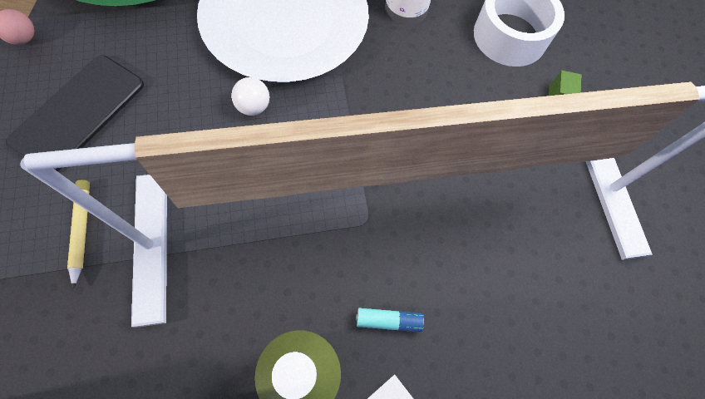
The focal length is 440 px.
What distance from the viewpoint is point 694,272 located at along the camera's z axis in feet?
1.576

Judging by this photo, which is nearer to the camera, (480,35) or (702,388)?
(702,388)

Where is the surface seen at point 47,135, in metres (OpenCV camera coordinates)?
(-0.341, -0.071, 0.492)

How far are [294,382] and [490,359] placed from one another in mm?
229

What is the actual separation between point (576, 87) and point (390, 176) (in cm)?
31.7

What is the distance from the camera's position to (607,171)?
19.89 inches

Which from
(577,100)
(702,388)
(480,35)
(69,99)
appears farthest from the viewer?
(480,35)

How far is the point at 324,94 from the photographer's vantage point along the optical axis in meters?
0.539

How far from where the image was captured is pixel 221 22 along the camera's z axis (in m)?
0.558

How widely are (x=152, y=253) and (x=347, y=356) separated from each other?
0.222 m

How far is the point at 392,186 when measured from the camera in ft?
1.641

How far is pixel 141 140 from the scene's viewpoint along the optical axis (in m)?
0.274

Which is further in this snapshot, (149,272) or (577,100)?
(149,272)

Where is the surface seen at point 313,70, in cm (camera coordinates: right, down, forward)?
(-4.7, -15.7, 53.3)

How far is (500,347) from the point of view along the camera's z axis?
1.450 ft

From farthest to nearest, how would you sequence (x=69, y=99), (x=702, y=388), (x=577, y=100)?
(x=69, y=99) → (x=702, y=388) → (x=577, y=100)

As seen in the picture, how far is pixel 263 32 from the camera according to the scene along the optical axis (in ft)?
1.851

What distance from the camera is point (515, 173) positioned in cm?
51.4

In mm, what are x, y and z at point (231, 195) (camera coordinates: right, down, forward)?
(-93, -3, 339)

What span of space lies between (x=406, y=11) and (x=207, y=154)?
389 millimetres

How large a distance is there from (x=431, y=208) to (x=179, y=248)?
0.274 meters

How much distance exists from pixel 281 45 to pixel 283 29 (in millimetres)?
25

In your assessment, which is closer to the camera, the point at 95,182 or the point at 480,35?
the point at 95,182
